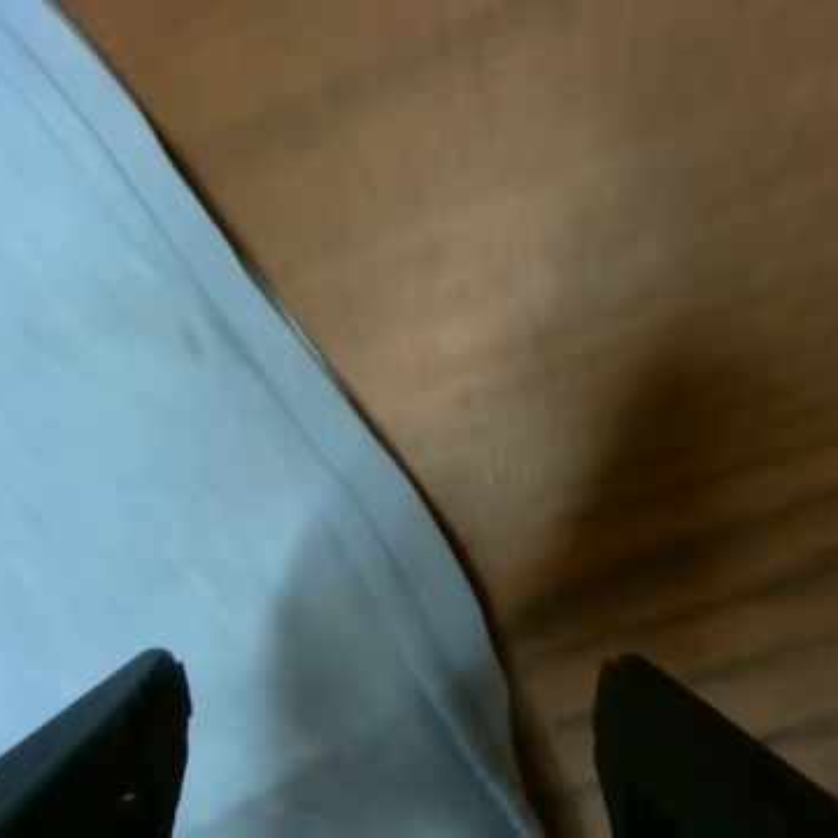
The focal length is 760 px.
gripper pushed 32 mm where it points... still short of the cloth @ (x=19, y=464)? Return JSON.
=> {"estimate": true}
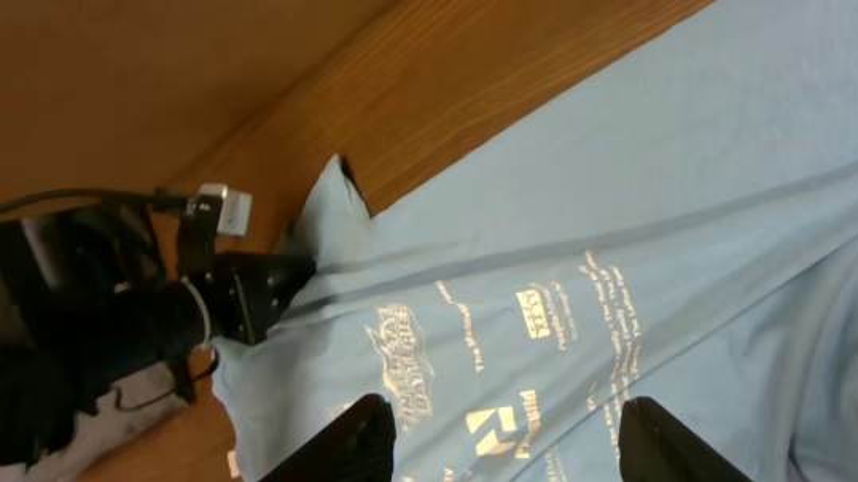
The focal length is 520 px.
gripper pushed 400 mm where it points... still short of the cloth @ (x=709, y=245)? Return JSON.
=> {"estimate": false}
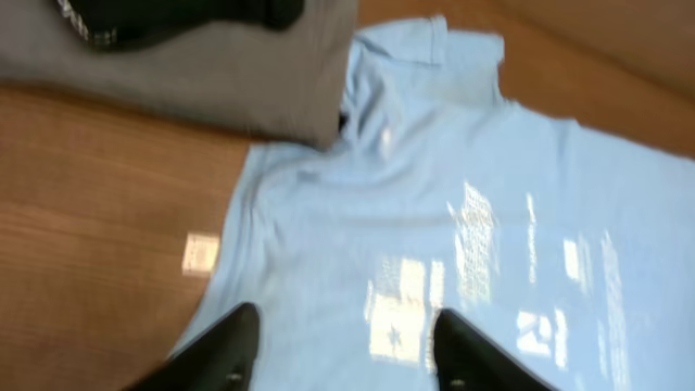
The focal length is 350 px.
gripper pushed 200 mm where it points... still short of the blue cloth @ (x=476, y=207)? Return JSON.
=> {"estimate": true}
